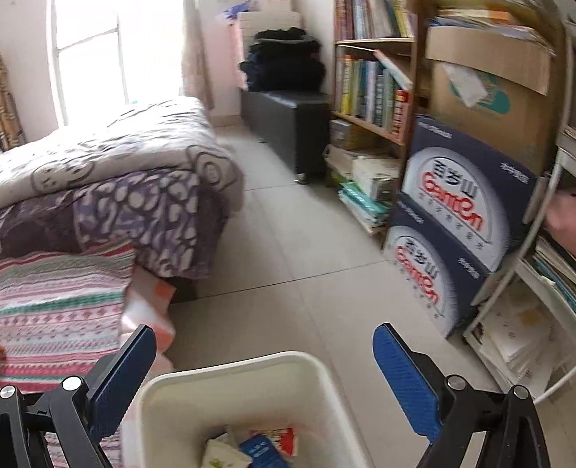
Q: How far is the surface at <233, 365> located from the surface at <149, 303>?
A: ~208 mm
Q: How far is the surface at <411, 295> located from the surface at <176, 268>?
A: ~639 mm
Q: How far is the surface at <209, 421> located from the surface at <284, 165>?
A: ~1305 mm
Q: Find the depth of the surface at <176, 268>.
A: ~487 mm
